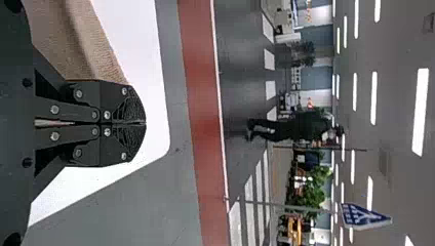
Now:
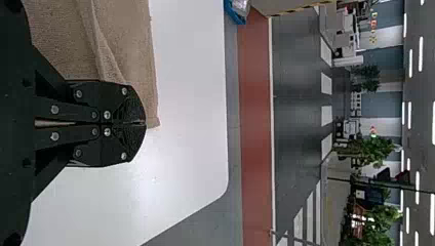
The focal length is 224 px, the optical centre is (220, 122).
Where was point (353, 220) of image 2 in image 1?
[296, 182]
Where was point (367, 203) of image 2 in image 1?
[307, 165]
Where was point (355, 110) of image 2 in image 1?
[295, 84]
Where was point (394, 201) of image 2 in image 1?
[327, 161]
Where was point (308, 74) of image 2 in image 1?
[251, 50]
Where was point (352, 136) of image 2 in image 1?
[293, 108]
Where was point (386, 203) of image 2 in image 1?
[321, 163]
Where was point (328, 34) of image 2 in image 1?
[269, 11]
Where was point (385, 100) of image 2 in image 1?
[319, 74]
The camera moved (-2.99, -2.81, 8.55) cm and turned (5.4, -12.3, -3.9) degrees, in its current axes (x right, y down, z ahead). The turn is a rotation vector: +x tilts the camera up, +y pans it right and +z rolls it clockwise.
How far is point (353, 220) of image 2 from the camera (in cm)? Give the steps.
In image 1: (296, 182)
Lens distortion: small
Without the rotation = (296, 182) rotated by (-5.4, 12.3, 3.9) degrees = (353, 221)
Disparity in y = 221 - 220 = 1 px, too small to triangulate
Estimated depth ~ 1098.8 cm
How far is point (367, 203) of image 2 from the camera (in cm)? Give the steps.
In image 1: (307, 165)
Lens distortion: small
Without the rotation = (307, 165) rotated by (-5.4, 12.3, 3.9) degrees = (367, 203)
Disparity in x = 367 - 367 = 0 px, too small to triangulate
Estimated depth ~ 1162.0 cm
